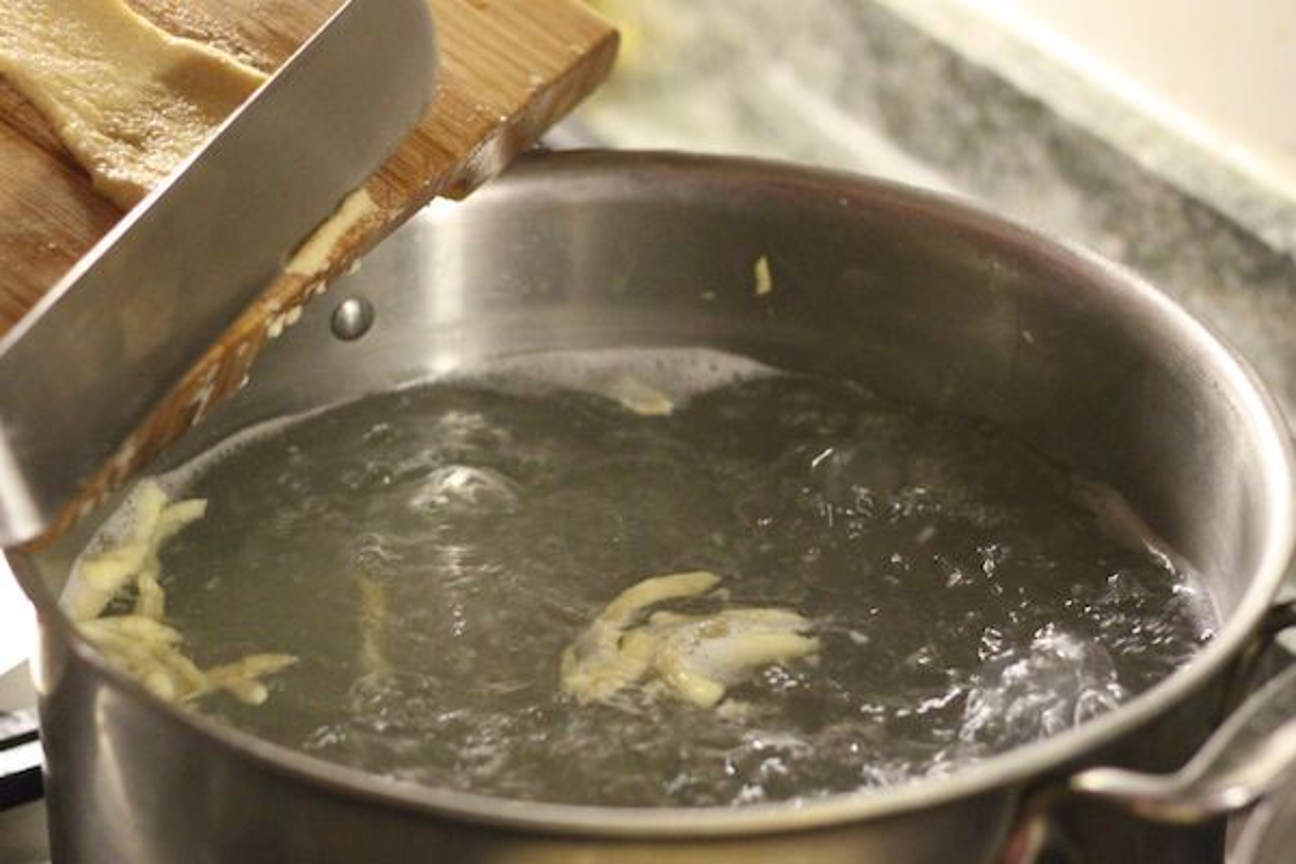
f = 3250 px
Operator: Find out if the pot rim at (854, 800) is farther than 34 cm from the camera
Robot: yes
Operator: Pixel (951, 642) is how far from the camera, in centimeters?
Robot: about 82.0 cm
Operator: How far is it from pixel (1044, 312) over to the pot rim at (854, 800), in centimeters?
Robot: about 26.7 cm
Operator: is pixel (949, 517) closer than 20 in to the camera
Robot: no
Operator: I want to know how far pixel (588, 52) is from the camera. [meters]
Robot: about 0.864 m
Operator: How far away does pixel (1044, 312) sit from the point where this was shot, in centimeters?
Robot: about 89.5 cm
